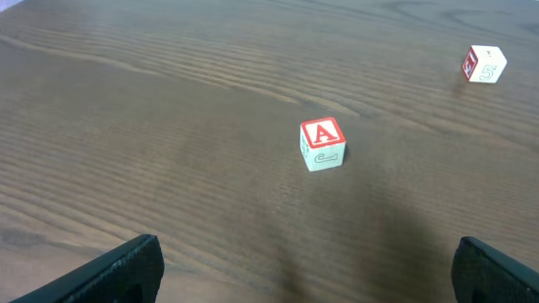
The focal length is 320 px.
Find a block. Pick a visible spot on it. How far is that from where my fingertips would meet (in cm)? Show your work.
Where the fingertips would meet: pixel (301, 253), depth ≈ 9.5 cm
Block: pixel (323, 145), depth ≈ 24.9 cm
Forward = object depth − fingertip depth = 24.9 − 9.5 = 15.4 cm
Right of the fingertips ≈ 1.5 cm
Down from the fingertips ≈ -3.0 cm
Straight-line distance = √(forward² + right² + down²) = √(15.4² + 1.5² + (-3.0)²) = 15.8 cm
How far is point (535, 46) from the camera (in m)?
0.408
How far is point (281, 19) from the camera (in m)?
0.438
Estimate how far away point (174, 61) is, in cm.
36.8
